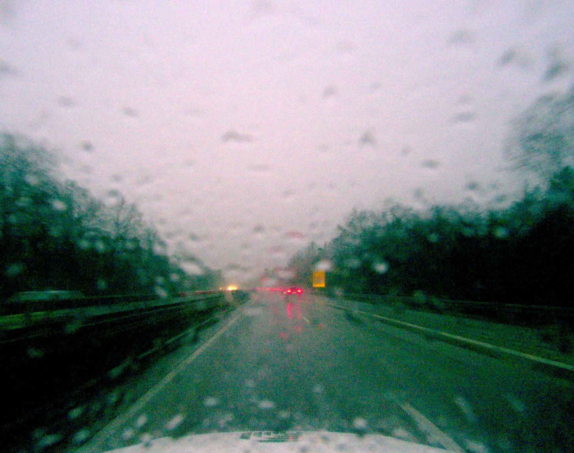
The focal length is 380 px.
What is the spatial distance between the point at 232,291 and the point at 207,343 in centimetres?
3076

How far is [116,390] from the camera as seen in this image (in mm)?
5426

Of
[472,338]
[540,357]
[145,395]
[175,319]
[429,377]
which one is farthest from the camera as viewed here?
[175,319]

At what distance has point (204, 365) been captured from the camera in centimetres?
707

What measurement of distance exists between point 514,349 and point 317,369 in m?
5.18

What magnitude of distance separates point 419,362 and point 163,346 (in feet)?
19.9

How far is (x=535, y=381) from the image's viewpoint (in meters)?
5.84

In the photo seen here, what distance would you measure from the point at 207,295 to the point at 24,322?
18.7 meters

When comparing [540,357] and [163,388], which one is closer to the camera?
[163,388]

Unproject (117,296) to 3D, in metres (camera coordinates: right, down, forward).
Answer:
(-4.34, 1.76, 9.35)

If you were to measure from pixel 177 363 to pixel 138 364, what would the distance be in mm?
792

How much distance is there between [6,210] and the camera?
44375 millimetres

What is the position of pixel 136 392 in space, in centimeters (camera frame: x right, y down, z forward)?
(-227, 244, 534)

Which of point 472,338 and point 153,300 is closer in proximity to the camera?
point 472,338

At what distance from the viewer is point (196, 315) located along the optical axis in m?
18.3

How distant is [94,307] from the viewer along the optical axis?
27.7ft

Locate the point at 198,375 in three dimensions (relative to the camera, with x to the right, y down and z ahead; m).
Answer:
(-1.56, 2.53, 6.27)

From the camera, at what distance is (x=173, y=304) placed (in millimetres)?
15098

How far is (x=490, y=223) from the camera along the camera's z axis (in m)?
29.6

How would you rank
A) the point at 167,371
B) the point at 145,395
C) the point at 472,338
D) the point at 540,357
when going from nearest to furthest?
the point at 145,395 → the point at 167,371 → the point at 540,357 → the point at 472,338

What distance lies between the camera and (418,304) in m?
26.0

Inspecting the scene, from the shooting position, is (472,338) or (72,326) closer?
(72,326)

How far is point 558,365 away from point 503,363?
0.92m
